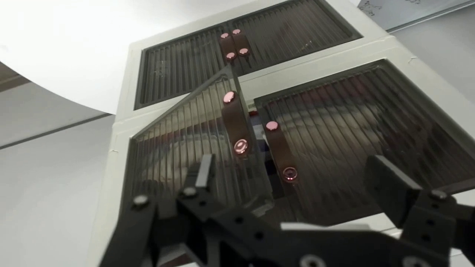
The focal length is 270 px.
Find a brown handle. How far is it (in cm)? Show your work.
Pixel: (281, 152)
Opposite edges: (272, 155), (290, 149)
Apparent size = √((290 - 272)² + (155 - 149)²) = 19 px
Real size ≈ 2.3 cm
Distance = focal length · real size / apparent size = 270 · 2.3 / 19 = 32.7 cm
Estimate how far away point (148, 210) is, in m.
0.10
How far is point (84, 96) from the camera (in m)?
0.73
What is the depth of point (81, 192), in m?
0.80
